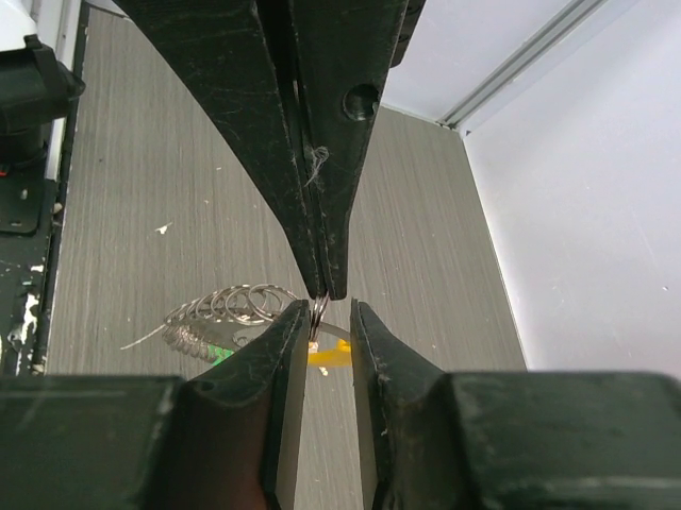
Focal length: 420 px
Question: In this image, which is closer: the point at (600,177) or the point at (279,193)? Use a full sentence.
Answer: Between the point at (279,193) and the point at (600,177), the nearer to the camera turns out to be the point at (279,193).

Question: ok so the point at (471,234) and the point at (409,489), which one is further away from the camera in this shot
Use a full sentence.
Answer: In this photo, of the point at (471,234) and the point at (409,489), the more distant one is the point at (471,234).

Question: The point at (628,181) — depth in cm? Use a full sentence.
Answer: The camera is separated from the point at (628,181) by 63.5 cm.

